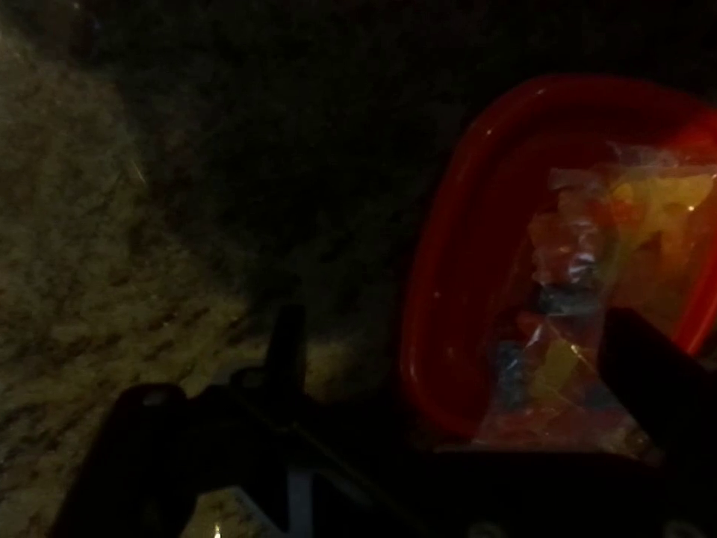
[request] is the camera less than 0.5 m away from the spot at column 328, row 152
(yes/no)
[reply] yes
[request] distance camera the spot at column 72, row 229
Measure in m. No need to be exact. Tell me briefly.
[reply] 0.17 m from the camera.
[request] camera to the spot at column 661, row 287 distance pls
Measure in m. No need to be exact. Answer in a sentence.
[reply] The spot at column 661, row 287 sits about 0.23 m away.
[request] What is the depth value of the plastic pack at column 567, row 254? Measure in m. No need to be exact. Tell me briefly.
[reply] Around 0.20 m.
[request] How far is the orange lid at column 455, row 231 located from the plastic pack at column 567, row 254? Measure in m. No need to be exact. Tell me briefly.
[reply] Approximately 0.04 m.
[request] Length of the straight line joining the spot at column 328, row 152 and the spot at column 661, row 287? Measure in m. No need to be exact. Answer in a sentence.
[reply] I get 0.15 m.
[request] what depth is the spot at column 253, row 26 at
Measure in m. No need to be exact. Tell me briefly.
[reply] Looks like 0.16 m.
